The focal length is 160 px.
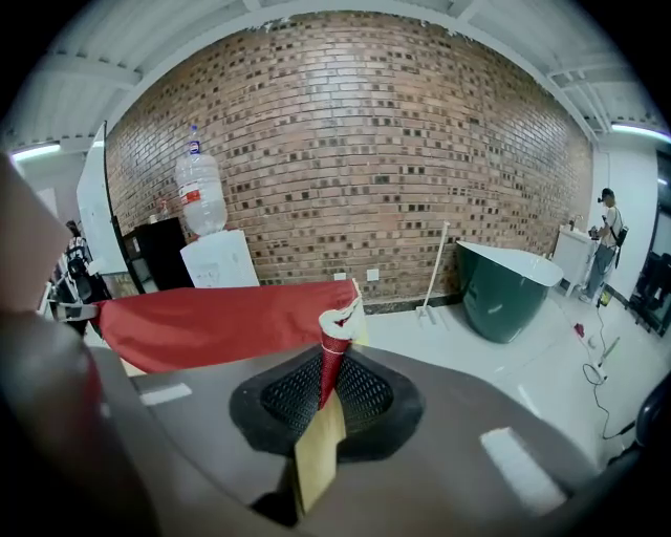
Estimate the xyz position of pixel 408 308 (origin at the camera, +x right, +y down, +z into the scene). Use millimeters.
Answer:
(663, 379, 1309)

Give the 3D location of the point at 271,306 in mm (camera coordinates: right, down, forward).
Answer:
(-160, 103, 382)

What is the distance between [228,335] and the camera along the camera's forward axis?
0.292 meters

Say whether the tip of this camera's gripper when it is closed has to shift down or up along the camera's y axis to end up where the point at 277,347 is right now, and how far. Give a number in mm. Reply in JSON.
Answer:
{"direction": "down", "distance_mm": 97}

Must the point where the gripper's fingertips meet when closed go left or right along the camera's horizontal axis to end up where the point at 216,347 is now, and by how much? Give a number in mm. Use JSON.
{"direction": "left", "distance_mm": 232}

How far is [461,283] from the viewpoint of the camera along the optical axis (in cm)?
102.7

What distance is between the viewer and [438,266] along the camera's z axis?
115.9 centimetres

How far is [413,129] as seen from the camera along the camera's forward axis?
2.454ft

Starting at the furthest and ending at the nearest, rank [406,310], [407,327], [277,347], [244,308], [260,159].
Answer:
[406,310]
[407,327]
[260,159]
[244,308]
[277,347]

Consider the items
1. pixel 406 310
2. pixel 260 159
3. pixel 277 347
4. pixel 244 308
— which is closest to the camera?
pixel 277 347

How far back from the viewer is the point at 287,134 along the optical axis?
0.782 m

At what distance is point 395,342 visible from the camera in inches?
41.45

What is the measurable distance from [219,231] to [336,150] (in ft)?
2.774

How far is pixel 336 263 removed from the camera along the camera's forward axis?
3.798ft

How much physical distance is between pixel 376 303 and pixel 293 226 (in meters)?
0.903

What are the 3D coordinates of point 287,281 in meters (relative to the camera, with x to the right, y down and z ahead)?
(-0.365, 0.122, 1.230)

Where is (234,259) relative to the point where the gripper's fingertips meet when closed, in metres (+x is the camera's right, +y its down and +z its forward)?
(-0.573, -0.092, 0.733)

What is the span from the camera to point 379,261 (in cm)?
114.7

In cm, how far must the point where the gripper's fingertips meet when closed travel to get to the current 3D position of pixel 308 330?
21.6

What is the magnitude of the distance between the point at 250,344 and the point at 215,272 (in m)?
0.691

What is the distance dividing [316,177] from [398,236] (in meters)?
0.678

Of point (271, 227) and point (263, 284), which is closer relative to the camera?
point (271, 227)

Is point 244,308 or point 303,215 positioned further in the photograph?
point 303,215

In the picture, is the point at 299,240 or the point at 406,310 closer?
the point at 299,240

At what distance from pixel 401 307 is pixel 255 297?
1230mm

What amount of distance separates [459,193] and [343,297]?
1.180 m

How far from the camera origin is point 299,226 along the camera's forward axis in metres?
1.037
